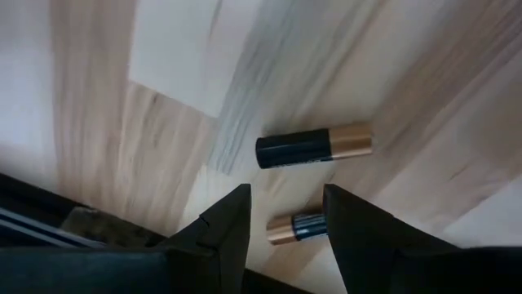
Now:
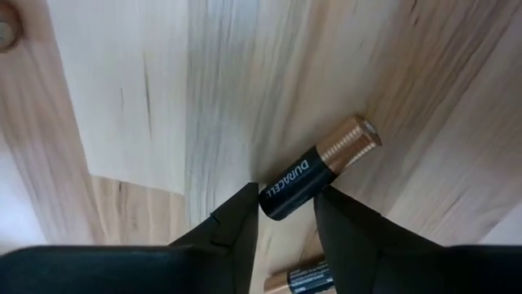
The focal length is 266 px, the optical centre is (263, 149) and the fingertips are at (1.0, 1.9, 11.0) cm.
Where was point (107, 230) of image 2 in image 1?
[124, 143]
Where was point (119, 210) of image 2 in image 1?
[145, 123]
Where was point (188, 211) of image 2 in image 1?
[215, 137]
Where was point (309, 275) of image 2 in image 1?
[314, 219]
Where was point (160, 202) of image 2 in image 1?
[190, 122]
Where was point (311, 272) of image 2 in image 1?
[316, 216]
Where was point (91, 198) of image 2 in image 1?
[120, 108]
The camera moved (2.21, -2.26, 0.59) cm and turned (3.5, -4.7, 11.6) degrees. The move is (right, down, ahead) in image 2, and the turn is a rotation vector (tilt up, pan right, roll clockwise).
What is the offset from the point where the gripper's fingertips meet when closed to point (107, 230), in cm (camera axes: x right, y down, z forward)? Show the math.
Match in image 1: (124, 143)
Lens distortion: small
Without the rotation = (124, 143) rotated by (-3.5, 4.7, -11.6) degrees = (153, 184)
Parallax in x = 153 - 107 = 46 px
Pixels from centre = 153 - 263 = -110 px
Depth = (focal length · move right - pixels from centre · move ahead) / parallax = (266 · 2.21 - (-110) · 0.59) / 46 = (587.86 - (-64.9)) / 46 = 652.76 / 46 = 14.2 cm
Right of the camera ≈ -8.5 cm
Down from the camera ≈ 4.4 cm
From the fingertips = (right, down, depth) - fingertips = (-8.5, 4.4, 14.2) - (1.0, 1.9, 11.0) = (-9.5, 2.5, 3.2) cm
Between the fingers? no
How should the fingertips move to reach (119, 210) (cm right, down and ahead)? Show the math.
Match in image 1: (145, 123)
Lens distortion: small
Without the rotation = (145, 123) rotated by (-3.5, 4.7, -11.6) degrees = (169, 161)
Parallax in x = 169 - 119 = 50 px
Pixels from centre = 169 - 263 = -94 px
Depth = (focal length · move right - pixels from centre · move ahead) / parallax = (266 · 2.21 - (-94) · 0.59) / 50 = (587.86 - (-55.46)) / 50 = 643.32 / 50 = 12.9 cm
Right of the camera = (x - centre x) · depth / focal length = (119 - 263) · 12.9 / 266 = -7.0 cm
Down from the camera = (y - centre y) · depth / focal length = (210 - 149) · 12.9 / 266 = 3.0 cm
From the fingertips = (right, down, depth) - fingertips = (-7.0, 3.0, 12.9) - (1.0, 1.9, 11.0) = (-8.0, 1.1, 1.9) cm
Between the fingers? no
